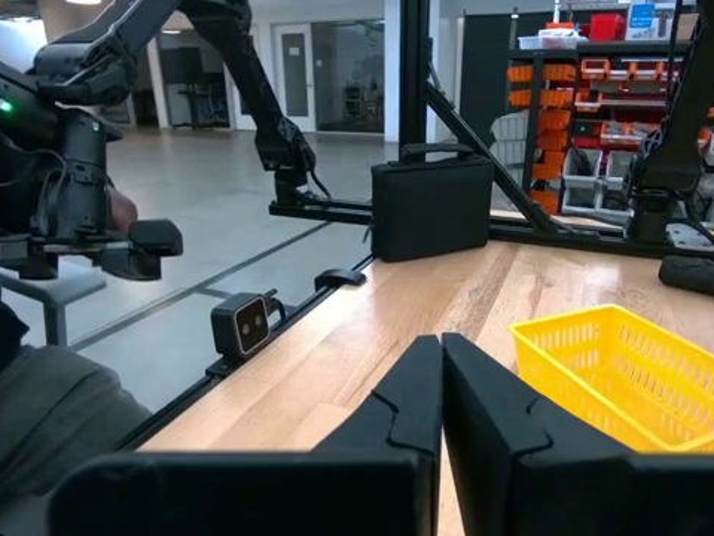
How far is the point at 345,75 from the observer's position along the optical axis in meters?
4.684

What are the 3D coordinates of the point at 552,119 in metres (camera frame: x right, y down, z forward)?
(0.995, -0.752, 2.377)

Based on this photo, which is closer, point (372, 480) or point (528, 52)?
point (372, 480)

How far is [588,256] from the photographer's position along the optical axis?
691 millimetres

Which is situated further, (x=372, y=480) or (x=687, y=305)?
(x=687, y=305)

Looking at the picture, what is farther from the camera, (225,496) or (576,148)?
(576,148)

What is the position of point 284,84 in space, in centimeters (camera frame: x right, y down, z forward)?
(-71.7, -184.9, 490.1)

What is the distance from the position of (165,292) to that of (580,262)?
6.957ft

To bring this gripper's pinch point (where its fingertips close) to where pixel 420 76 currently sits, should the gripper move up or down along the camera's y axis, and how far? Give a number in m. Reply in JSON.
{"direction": "up", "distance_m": 0.311}

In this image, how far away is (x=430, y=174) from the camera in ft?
2.182

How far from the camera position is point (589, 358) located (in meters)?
0.429

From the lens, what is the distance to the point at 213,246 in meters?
2.966

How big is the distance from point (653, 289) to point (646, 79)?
6.006ft

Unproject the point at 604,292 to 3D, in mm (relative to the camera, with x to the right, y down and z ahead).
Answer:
(307, 30, 575)

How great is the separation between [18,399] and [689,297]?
0.721 m

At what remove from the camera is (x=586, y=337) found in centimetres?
42.5

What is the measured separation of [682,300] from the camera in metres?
0.553

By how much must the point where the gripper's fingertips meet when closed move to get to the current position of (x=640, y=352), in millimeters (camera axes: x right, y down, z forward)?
(229, 54, 293)

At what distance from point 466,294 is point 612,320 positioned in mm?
185

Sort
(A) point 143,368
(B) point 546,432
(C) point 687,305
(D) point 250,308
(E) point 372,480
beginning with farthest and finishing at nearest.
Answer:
(A) point 143,368 > (C) point 687,305 > (D) point 250,308 > (B) point 546,432 > (E) point 372,480

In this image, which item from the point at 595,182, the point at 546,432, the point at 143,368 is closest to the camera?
the point at 546,432

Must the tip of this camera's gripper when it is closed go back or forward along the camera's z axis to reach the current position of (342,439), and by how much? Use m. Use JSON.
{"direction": "back", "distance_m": 0.048}

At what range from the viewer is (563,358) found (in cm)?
41.7

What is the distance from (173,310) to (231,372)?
1.933 metres

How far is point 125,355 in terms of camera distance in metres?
1.887

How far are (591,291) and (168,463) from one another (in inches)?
24.68

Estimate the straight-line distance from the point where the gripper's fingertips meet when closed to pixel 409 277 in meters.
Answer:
0.528
